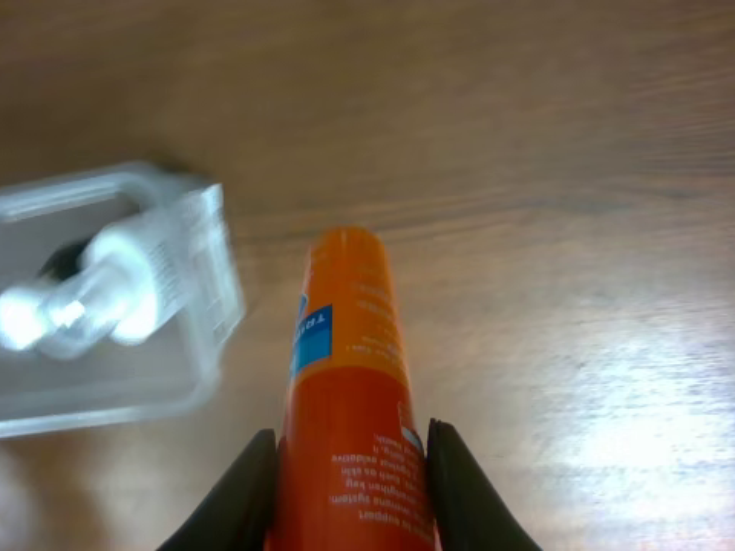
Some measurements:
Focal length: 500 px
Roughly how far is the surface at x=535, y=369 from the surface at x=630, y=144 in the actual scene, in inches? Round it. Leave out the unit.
6
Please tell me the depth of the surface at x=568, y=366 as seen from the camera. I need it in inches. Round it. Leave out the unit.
14
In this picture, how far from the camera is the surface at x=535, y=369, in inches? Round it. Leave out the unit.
14
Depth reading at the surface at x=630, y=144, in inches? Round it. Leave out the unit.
12
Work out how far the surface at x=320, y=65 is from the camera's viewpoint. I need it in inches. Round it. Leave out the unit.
12
